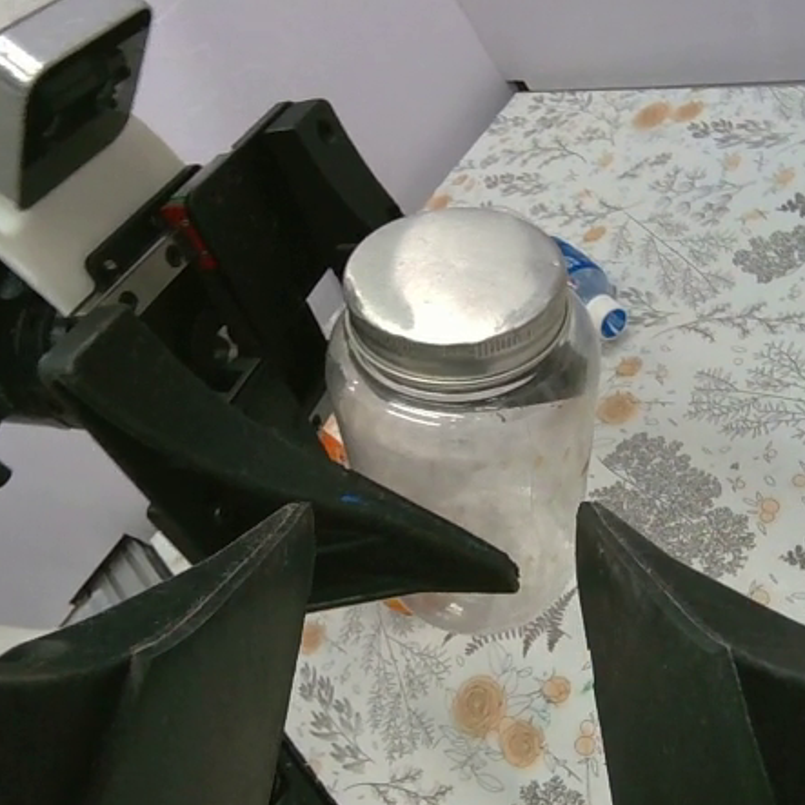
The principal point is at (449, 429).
<question>Using the camera's axis convention (x forward, y left, z up), give the vector in m that goes from the gripper's fingertips to the blue bottle.</question>
<answer>0.413, -0.120, 0.125</answer>
